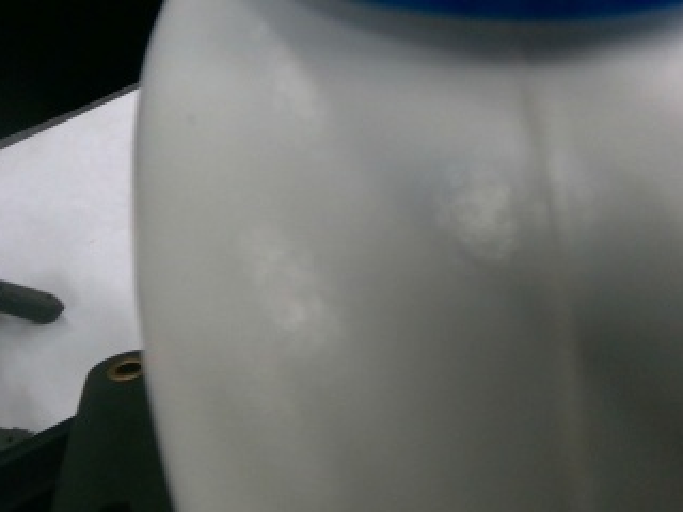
the point at [60, 269] camera distance ... 33.9cm.
sensor-to-point at [52, 171] distance ... 39.8cm.
distance from camera to the point at [84, 237] ... 35.7cm.
front-most of the point at [90, 365], the point at [73, 205] ... The point at [90, 365].
the point at [41, 220] distance from lens ... 36.6cm.
the point at [52, 171] → the point at [73, 205] length ... 5.0cm.
the point at [107, 152] depth value ... 41.5cm.
